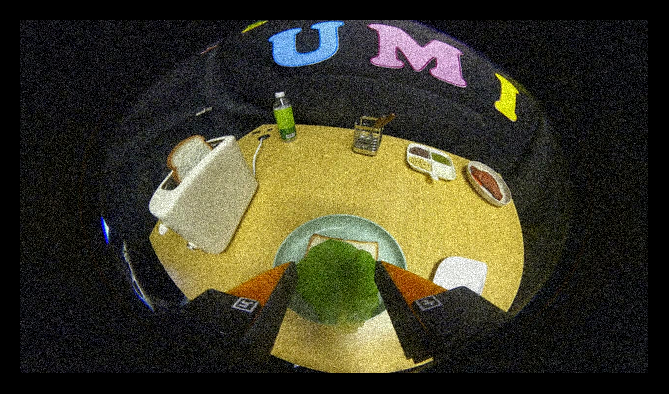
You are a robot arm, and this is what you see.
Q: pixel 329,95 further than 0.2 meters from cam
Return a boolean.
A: true
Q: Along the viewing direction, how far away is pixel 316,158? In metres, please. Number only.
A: 0.452
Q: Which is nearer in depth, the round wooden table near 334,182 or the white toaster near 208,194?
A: white toaster
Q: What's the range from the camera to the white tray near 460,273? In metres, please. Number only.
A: 0.206
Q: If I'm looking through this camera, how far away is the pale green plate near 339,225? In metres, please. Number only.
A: 0.276
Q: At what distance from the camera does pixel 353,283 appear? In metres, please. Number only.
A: 0.162
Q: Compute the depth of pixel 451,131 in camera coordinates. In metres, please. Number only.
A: 0.479
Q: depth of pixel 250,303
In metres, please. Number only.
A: 0.063
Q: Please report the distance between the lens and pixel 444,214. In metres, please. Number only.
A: 0.307
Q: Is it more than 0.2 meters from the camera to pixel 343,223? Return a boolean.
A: true
